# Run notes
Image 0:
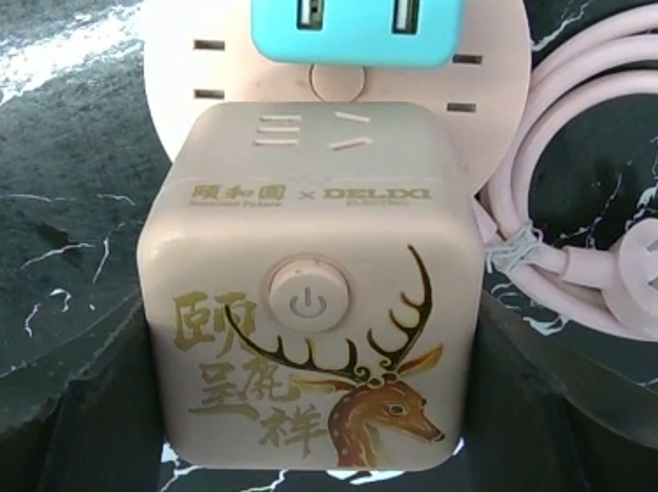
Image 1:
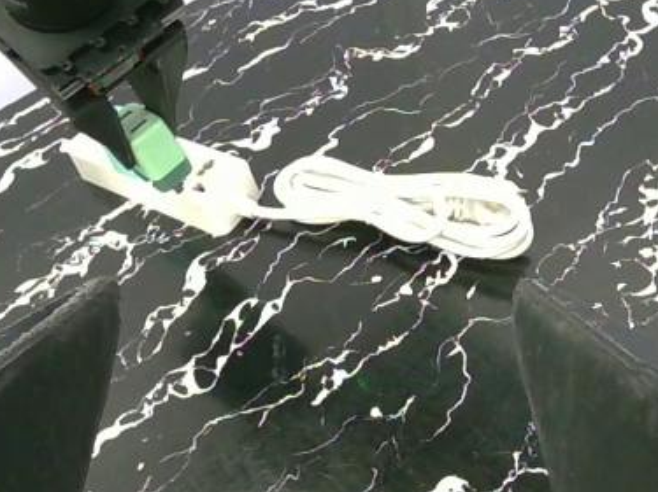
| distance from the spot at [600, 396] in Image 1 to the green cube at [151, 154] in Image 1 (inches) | 13.6 |
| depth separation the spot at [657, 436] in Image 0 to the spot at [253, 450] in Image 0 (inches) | 2.4 |
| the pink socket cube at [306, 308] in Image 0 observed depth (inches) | 4.4 |
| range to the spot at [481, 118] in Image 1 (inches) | 20.3 |
